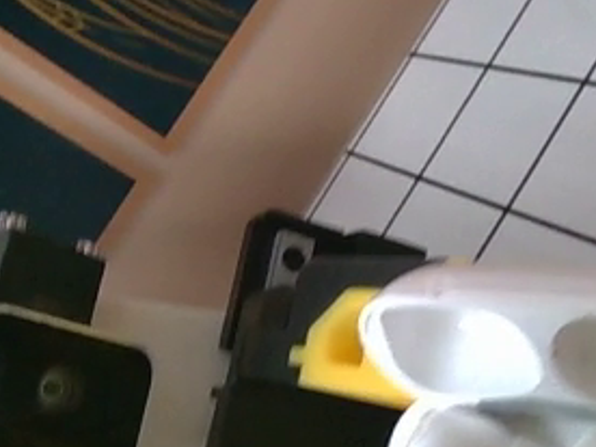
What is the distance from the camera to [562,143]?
0.54m

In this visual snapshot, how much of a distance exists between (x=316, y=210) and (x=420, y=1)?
0.776 ft

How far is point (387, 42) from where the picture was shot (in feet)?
2.51

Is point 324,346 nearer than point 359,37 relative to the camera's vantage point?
Yes

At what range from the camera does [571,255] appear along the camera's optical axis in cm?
49.3

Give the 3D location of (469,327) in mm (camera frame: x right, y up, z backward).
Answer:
(25, -15, -121)

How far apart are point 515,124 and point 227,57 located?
0.27m

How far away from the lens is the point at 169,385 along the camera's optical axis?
0.18 m

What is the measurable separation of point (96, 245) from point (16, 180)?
0.09m

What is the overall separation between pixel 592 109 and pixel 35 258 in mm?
453

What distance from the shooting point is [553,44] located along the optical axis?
0.60 m

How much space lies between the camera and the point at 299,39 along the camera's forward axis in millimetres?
763

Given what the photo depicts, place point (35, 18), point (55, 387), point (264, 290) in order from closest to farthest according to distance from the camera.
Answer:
point (55, 387), point (264, 290), point (35, 18)

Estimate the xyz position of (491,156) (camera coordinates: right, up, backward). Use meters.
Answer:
(0.135, 0.047, -0.587)

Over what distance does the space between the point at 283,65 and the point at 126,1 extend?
148 mm

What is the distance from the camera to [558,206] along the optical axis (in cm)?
51.8

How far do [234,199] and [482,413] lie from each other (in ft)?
2.15

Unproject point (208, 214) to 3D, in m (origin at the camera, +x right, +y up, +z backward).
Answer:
(-0.078, 0.008, -0.767)

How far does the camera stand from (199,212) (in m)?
0.76

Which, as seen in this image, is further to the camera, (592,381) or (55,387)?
(55,387)

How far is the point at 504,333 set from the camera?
11.6cm

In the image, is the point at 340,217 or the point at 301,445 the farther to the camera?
the point at 340,217

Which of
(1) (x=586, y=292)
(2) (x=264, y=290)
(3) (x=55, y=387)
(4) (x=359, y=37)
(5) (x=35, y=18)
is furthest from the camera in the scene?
(4) (x=359, y=37)
